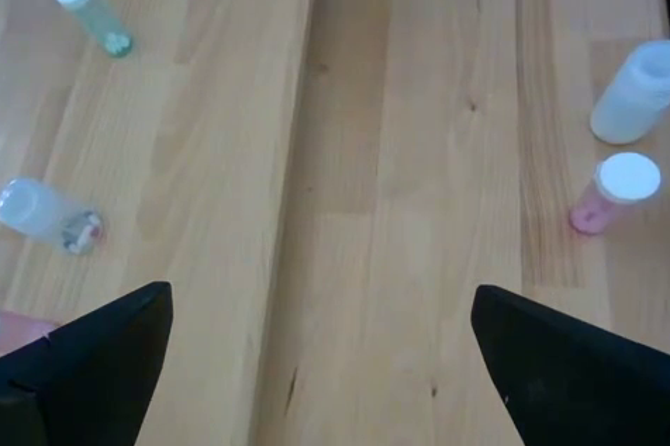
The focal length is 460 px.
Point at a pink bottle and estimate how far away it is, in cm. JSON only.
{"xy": [625, 182], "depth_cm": 23.0}
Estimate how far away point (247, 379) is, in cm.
26.4
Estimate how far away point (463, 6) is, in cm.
36.2
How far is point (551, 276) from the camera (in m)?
0.28
